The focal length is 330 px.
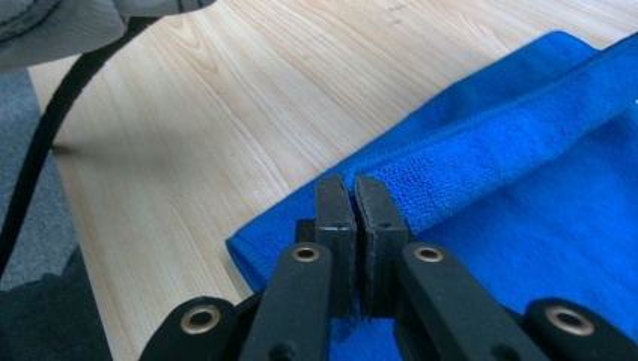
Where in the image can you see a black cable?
[45,143]

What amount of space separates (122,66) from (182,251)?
187 millimetres

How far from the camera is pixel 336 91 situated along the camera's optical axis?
0.831 ft

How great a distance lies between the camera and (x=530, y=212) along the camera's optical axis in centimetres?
18.5

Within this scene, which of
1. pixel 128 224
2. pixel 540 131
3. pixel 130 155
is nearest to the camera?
pixel 540 131

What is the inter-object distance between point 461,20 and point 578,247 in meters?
0.23

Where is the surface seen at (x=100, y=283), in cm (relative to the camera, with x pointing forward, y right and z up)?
(16.9, -11.3, -5.4)

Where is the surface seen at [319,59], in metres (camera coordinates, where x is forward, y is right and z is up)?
(0.277, 0.001, 0.102)

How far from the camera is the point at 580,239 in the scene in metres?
0.18

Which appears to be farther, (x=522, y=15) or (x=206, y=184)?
(x=522, y=15)

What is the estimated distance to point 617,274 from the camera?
0.17m

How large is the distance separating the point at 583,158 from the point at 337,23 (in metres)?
0.23

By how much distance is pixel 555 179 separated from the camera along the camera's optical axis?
0.643 ft

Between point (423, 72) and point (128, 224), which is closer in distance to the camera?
point (128, 224)

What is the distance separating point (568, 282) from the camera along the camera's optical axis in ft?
0.54

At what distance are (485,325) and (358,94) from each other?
0.722ft

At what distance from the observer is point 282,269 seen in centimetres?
6.5

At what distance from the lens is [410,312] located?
67 mm
